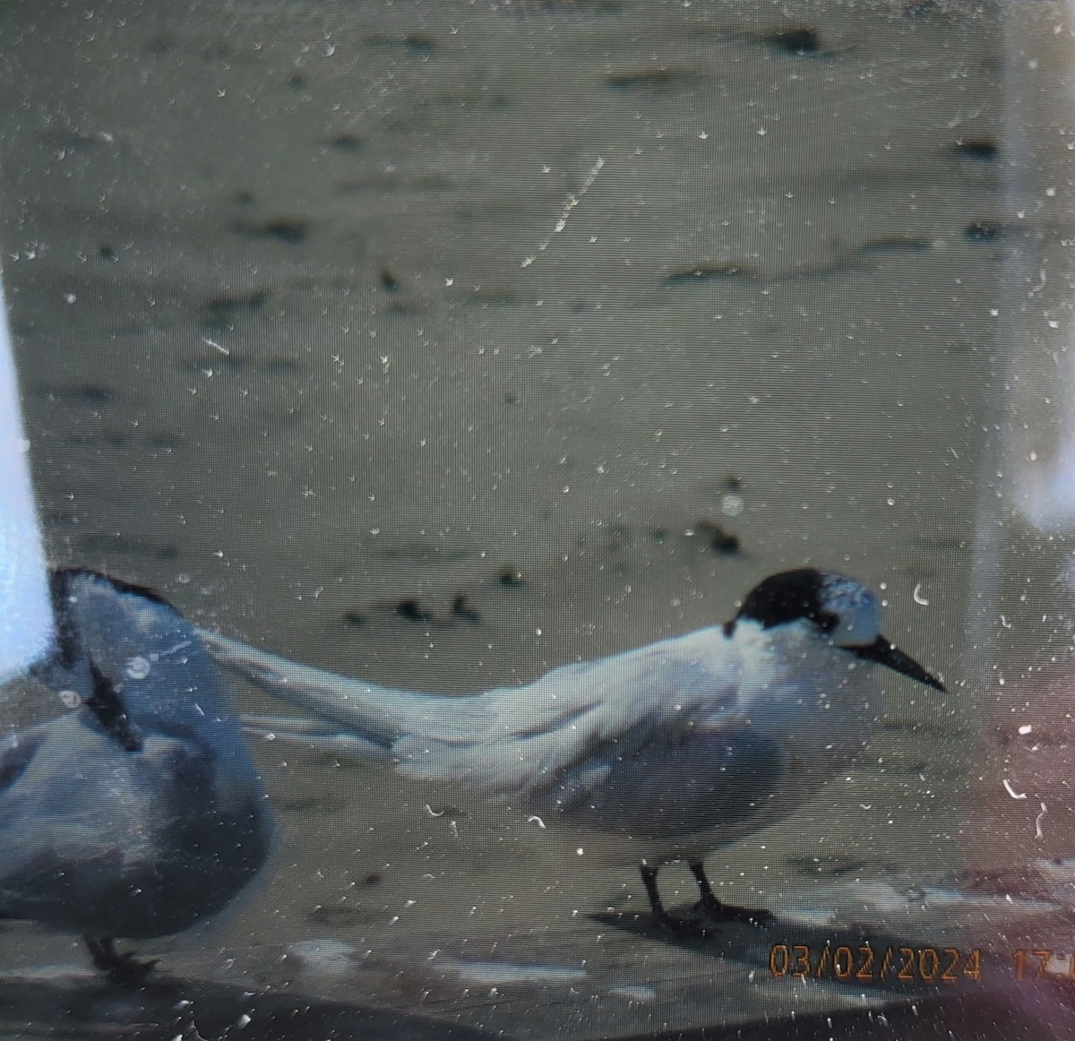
Checking: how far is the tern seen at 634,724 from my camera right now? No need to be exact.
The tern seen at 634,724 sits about 49 centimeters away.
Checking: how far is point 322,132 from my camera right now? No need to be exact.
Point 322,132 sits about 45 centimeters away.
Checking: how far is point 813,590 from my camera right now? No need to be exact.
Point 813,590 sits about 48 centimeters away.
Checking: how far is point 886,815 from my camera right now? No need to be exact.
Point 886,815 sits about 50 centimeters away.
Checking: how far is point 922,451 from my camera right now? No need to be exact.
Point 922,451 sits about 48 centimeters away.
